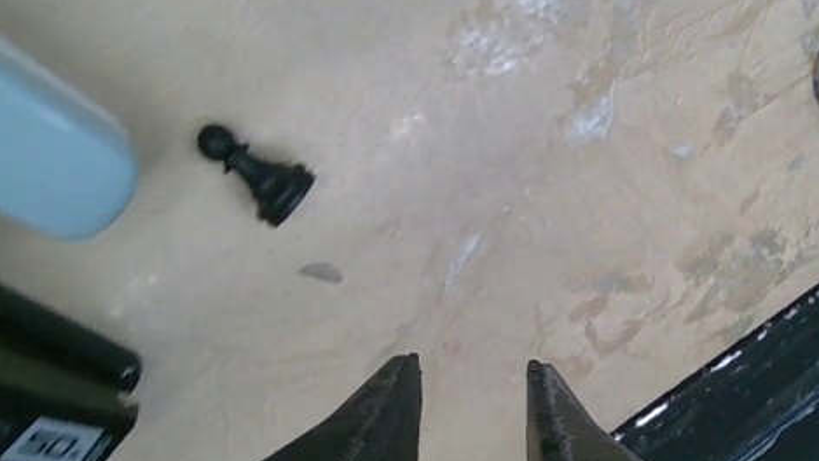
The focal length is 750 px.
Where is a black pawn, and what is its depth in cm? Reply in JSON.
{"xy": [276, 182], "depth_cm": 21.5}
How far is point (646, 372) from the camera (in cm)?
33.8
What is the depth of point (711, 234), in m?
0.328
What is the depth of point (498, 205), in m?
0.271
